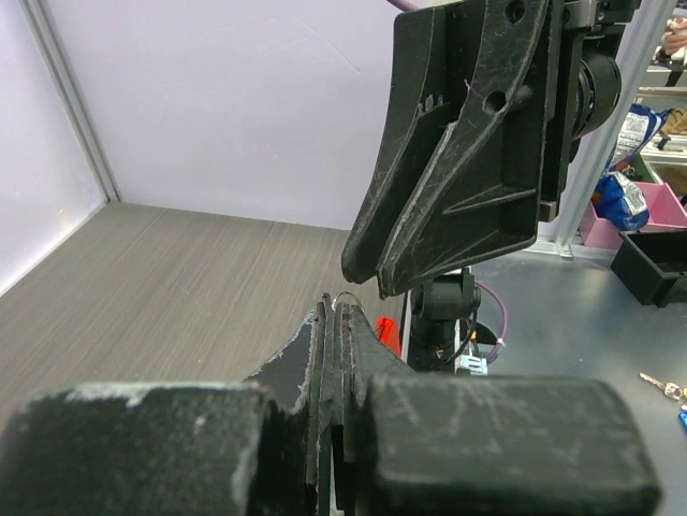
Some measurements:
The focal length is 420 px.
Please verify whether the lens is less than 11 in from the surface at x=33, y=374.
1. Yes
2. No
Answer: 2
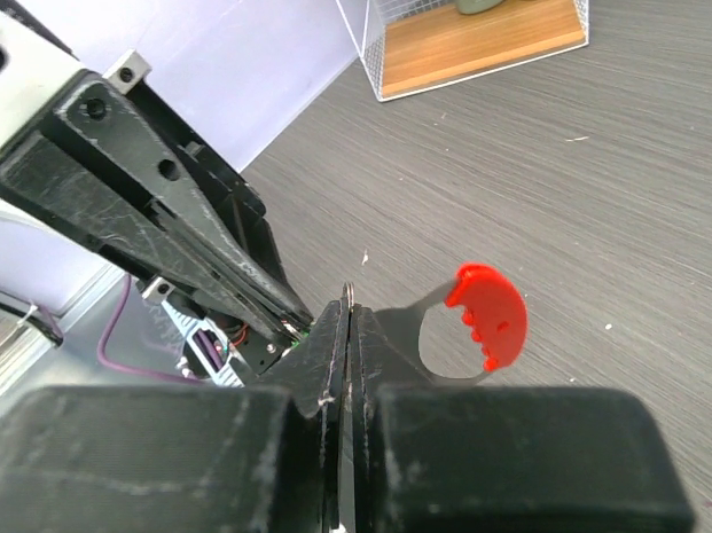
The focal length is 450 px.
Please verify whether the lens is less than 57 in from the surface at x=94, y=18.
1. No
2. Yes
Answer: 2
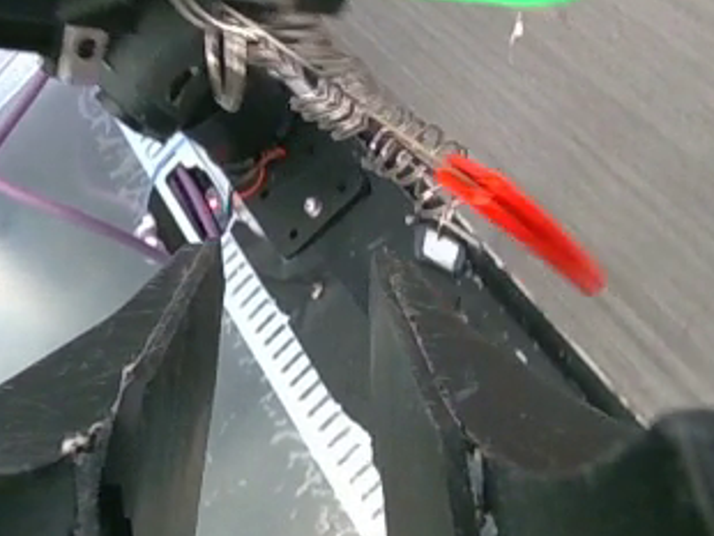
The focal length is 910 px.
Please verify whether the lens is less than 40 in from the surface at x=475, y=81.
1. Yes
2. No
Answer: 1
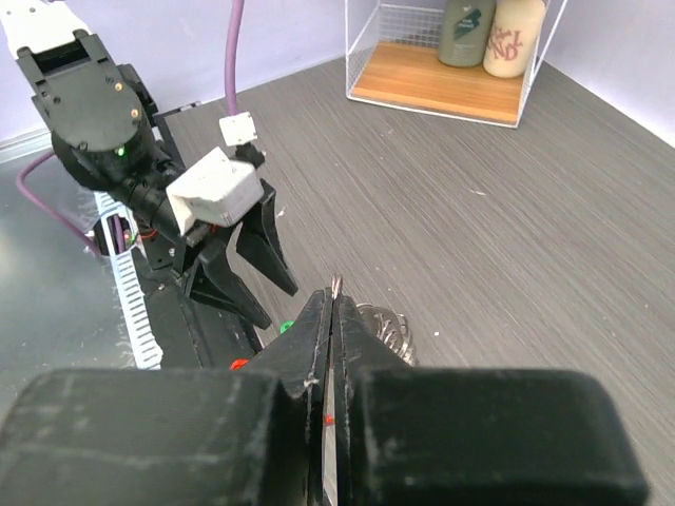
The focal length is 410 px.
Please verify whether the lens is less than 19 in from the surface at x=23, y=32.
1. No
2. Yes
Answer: 2
